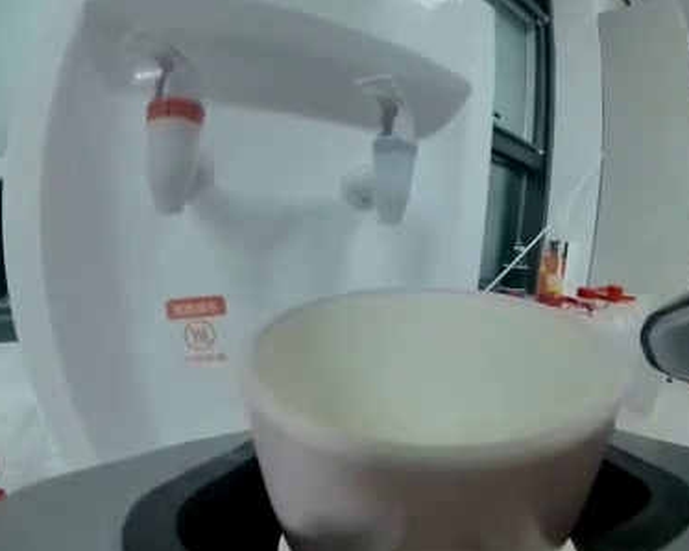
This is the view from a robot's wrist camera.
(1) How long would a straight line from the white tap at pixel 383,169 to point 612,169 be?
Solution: From the white tap at pixel 383,169 to point 612,169 it is 50.1 inches.
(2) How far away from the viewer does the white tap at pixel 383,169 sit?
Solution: The white tap at pixel 383,169 lies at roughly 7.1 inches from the camera.
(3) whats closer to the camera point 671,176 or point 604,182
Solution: Between point 671,176 and point 604,182, the one more in the foreground is point 671,176.
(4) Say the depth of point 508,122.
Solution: The camera sees point 508,122 at a depth of 40.5 inches.
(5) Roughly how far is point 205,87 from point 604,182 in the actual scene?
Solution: In the real scene, point 205,87 and point 604,182 are separated by 53.5 inches, point to point.
